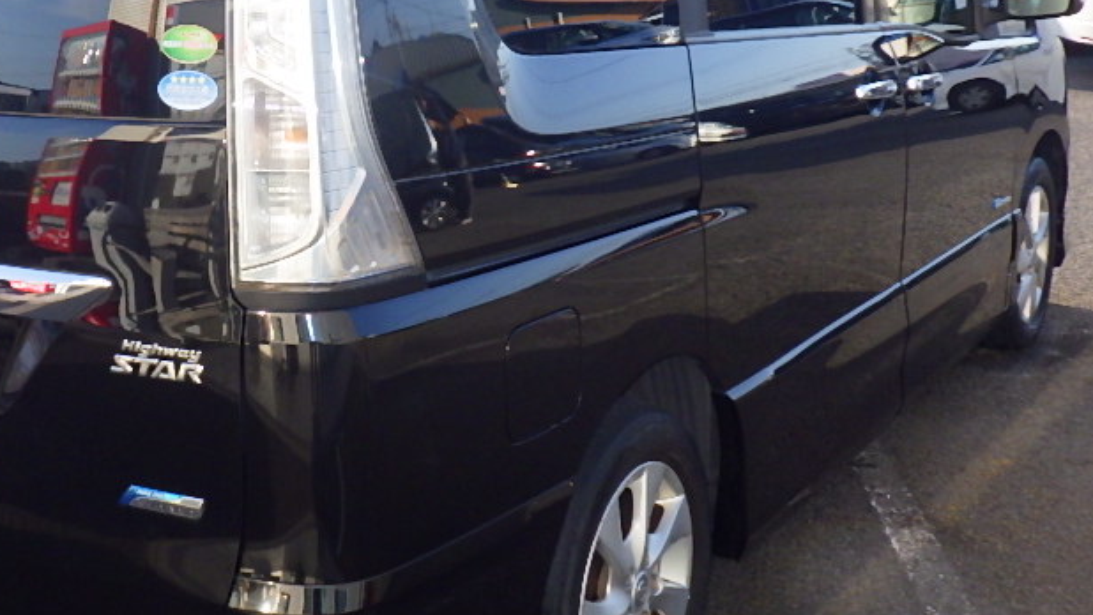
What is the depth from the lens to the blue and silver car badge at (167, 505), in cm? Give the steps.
Opposite edges: (121, 495), (204, 511)
Real size across the line of sight ≈ 10.6 cm
Size in the image = √((204 − 121)² + (511 − 495)²) = 85 px
Focal length ≈ 1460 px
Depth = focal length × real size ÷ size in the image = 1460 × 10.6 ÷ 85 = 182.1 cm
